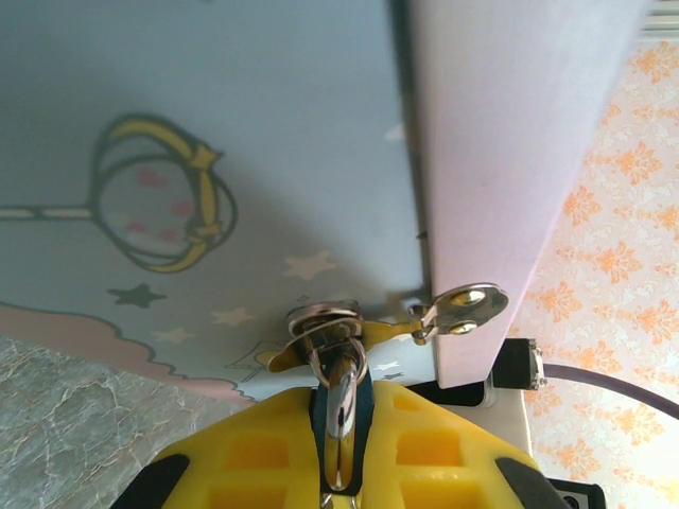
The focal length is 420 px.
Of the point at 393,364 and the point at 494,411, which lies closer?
the point at 393,364

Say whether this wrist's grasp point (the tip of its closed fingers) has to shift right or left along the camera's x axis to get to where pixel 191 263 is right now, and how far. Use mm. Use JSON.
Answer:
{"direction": "left", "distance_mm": 19}

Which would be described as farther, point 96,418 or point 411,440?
point 96,418

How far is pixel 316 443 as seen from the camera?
6.7cm

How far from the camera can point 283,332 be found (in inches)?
2.91

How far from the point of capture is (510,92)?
1.50 inches

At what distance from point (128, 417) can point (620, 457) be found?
0.66 m

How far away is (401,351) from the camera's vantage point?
9.6cm

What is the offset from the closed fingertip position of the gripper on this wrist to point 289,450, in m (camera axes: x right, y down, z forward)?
(-0.008, -0.004, -0.027)

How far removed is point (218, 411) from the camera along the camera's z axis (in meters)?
0.22

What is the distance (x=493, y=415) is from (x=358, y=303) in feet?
0.48

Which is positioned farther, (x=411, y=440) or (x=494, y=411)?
(x=494, y=411)

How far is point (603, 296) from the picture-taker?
0.59 meters

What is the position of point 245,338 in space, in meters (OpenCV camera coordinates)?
(-0.016, 0.015, 0.075)

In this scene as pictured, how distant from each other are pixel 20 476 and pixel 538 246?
6.17 inches

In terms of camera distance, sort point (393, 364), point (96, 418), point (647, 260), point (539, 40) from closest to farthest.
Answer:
point (539, 40) → point (393, 364) → point (96, 418) → point (647, 260)

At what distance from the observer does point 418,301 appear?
0.07 m

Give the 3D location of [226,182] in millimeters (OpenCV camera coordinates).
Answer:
(-11, -7, 42)

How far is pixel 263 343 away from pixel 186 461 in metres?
0.02

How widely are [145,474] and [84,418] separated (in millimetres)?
107

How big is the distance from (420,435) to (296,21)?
65 mm

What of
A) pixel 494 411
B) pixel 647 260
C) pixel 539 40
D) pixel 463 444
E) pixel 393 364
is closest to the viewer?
pixel 539 40

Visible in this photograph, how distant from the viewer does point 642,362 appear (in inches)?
22.27

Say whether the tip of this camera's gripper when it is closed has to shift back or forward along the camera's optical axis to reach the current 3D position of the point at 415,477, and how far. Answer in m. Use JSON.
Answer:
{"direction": "back", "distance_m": 0.036}

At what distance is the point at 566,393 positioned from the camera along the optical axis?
594 millimetres

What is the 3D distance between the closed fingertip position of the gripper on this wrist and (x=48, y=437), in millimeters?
103

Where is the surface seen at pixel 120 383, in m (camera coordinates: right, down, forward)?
(-0.080, 0.048, 0.155)
